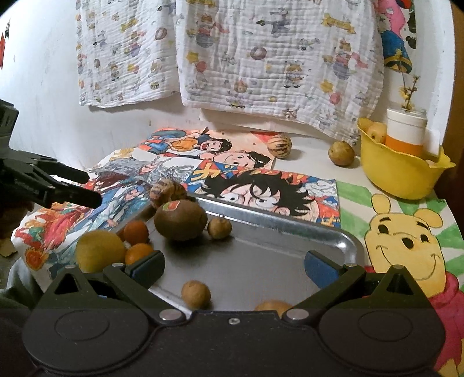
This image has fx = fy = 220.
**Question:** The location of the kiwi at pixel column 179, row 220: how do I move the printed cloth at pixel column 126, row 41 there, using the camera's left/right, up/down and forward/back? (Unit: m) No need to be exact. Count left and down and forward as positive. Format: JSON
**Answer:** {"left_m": -0.26, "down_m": 0.50, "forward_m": -0.23}

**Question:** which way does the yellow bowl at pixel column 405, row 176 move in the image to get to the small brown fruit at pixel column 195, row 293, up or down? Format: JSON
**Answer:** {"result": "down"}

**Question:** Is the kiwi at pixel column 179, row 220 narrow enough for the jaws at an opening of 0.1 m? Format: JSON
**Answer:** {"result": true}

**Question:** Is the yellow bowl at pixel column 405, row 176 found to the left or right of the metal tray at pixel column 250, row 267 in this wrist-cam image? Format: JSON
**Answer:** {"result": "right"}

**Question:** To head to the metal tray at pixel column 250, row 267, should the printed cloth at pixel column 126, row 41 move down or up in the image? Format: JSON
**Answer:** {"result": "down"}

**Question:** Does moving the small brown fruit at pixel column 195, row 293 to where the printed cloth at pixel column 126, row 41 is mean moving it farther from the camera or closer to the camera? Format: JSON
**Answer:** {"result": "farther"}

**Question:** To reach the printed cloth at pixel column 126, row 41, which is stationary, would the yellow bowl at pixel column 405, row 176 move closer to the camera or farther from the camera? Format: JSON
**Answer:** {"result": "farther"}

